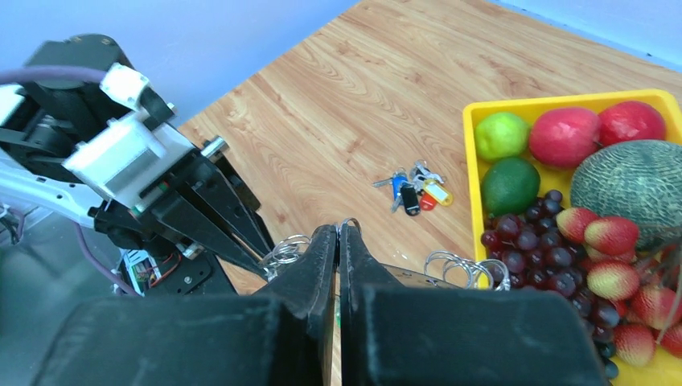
- Where along the depth axis is the yellow tray at (556, 104), counting from the camera, in mm? A rough figure will do. Just the number.
= 459
- Report the point-to-point distance between the melon at (630, 181) and the darker green fruit at (511, 185). [mm] A rough figure will do. Just the number.
= 112
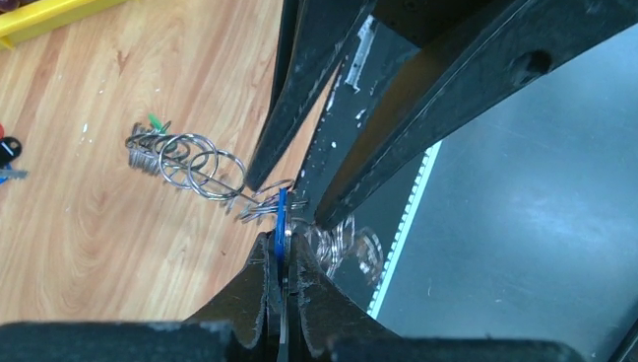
- Where along the depth axis is the surface at (253, 290), counting from the camera, in mm? A rough figure will do. Just the number.
= 92
- Report the point-to-point distance between the surface at (465, 128) and the surface at (23, 19). [mm] A rough figure will do. Just the number.
= 431
